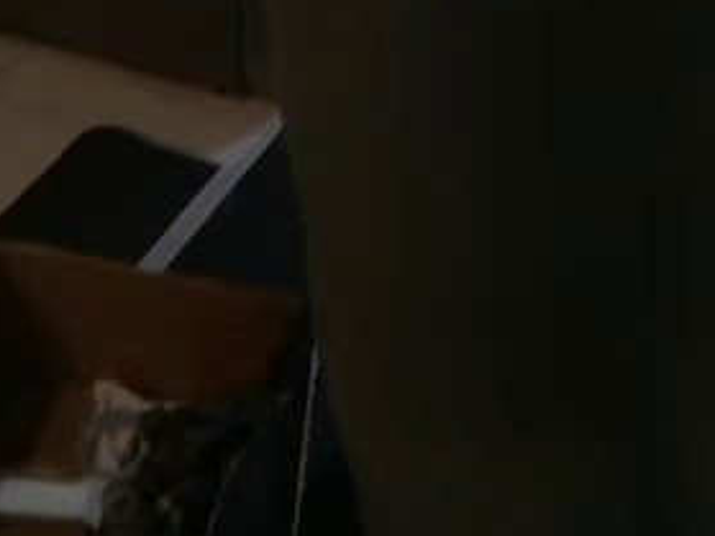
The distance between the lens and pixel (188, 226) is 1161 millimetres.
Between pixel (426, 73) and pixel (193, 242), the more distant from the lens is pixel (193, 242).
The depth of pixel (480, 96) is 56 millimetres.
